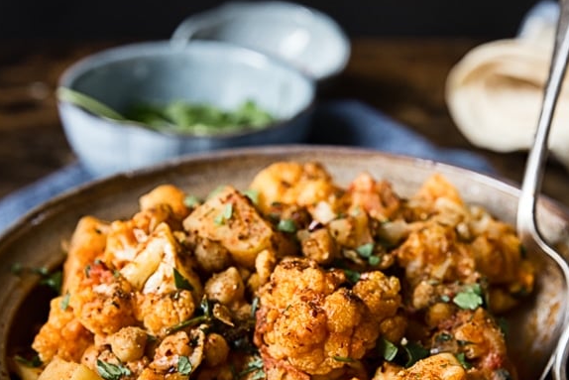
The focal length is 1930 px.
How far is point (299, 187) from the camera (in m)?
0.56
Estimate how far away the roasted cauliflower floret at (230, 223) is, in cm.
51.9
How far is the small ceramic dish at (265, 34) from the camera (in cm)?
100.3
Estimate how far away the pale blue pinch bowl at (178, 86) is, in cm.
79.9
